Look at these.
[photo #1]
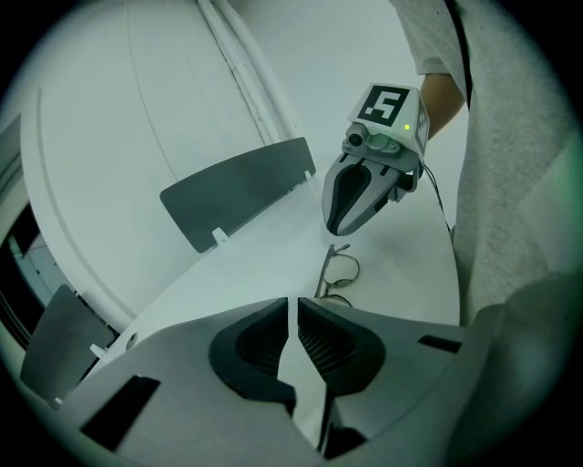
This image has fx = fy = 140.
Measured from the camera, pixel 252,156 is 20.6 inches away.
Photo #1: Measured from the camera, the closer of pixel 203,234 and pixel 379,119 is pixel 379,119.
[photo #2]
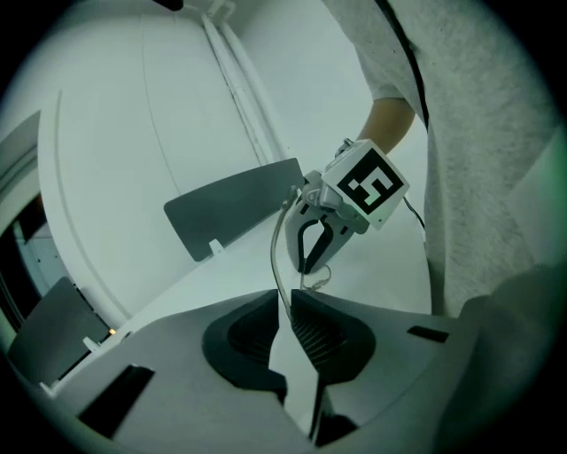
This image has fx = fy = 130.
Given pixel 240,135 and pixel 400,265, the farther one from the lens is pixel 240,135.
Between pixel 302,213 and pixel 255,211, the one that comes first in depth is pixel 302,213.
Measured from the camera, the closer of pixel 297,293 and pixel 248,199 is pixel 297,293.
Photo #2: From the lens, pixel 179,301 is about 11.4 inches away.
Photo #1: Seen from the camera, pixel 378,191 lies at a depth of 5.5 inches.
